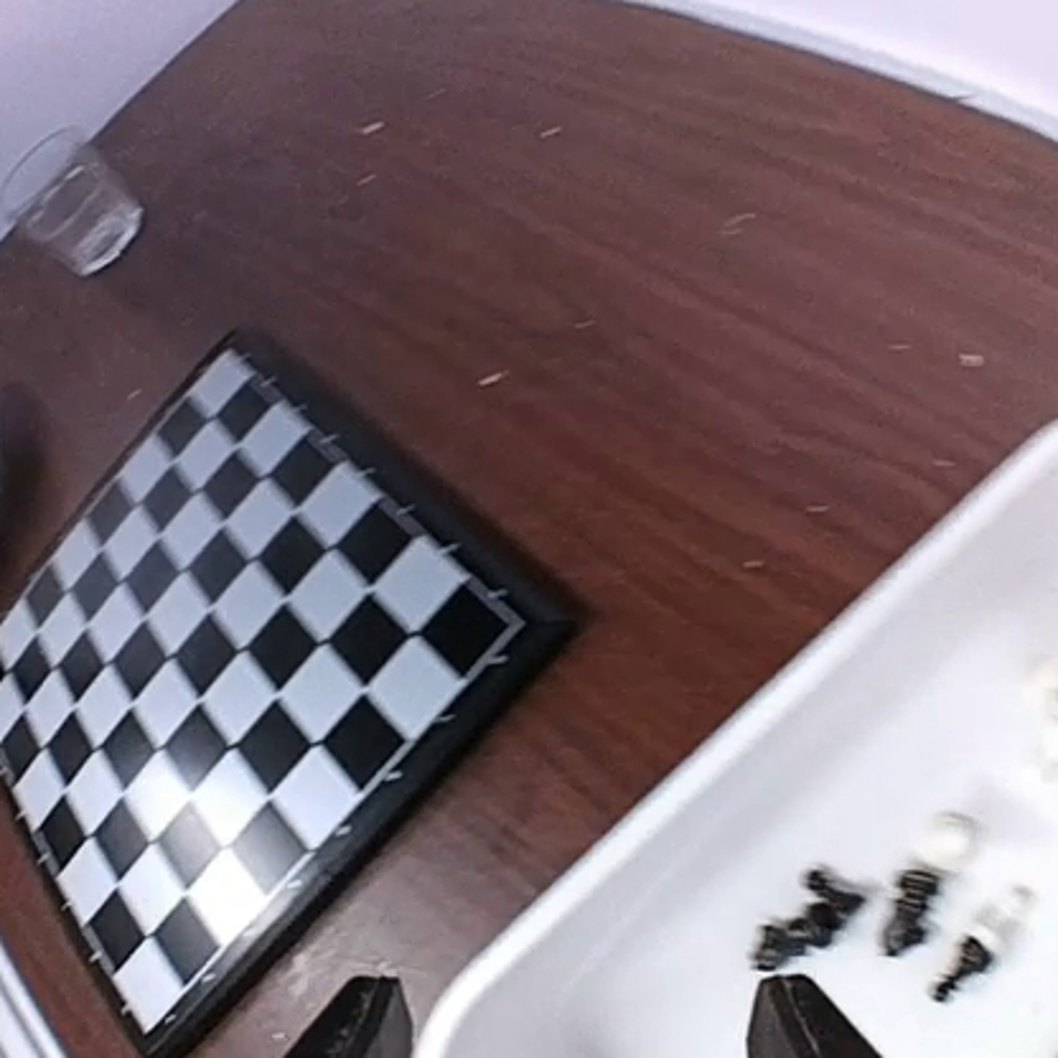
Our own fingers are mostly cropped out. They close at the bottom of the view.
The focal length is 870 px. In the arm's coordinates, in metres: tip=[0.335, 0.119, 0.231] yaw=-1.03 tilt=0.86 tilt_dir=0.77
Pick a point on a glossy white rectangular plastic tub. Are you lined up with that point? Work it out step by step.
Glossy white rectangular plastic tub: at (583, 1054)
Where the gripper would land if it went straight down: (741, 952)
Gap right in the picture ≈ -0.058 m
Gap up in the picture ≈ -0.037 m
Picture right, in the arm's axes = (cos(yaw), sin(yaw)) = (cos(-1.03), sin(-1.03)) = (0.515, -0.857)
Picture up, in the arm's axes = (-sin(yaw), cos(yaw)) = (0.857, 0.515)
Move = gap right × picture right + gap up × picture up = -0.058 × (0.515, -0.857) + (-0.037) × (0.857, 0.515) = (-0.062, 0.031) m
Goal = tip + move = (0.335, 0.119) + (-0.062, 0.031) = (0.273, 0.150) m
Distance to move = √((-0.062)² + 0.031²) = 0.069 m
Lined up (within 0.02 m)? 0.069 ≥ 0.02, so no
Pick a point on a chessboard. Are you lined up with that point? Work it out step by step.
Chessboard: at (273, 632)
Where the gripper would land if it went straight down: (741, 952)
Gap right in the picture ≈ -0.196 m
Gap up in the picture ≈ 0.138 m
Picture right, in the arm's axes = (cos(yaw), sin(yaw)) = (cos(-1.03), sin(-1.03)) = (0.515, -0.857)
Picture up, in the arm's axes = (-sin(yaw), cos(yaw)) = (0.857, 0.515)
Move = gap right × picture right + gap up × picture up = -0.196 × (0.515, -0.857) + 0.138 × (0.857, 0.515) = (0.017, 0.239) m
Goal = tip + move = (0.335, 0.119) + (0.017, 0.239) = (0.352, 0.358) m
Distance to move = √(0.017² + 0.239²) = 0.240 m
Lined up (within 0.02 m)? 0.240 ≥ 0.02, so no
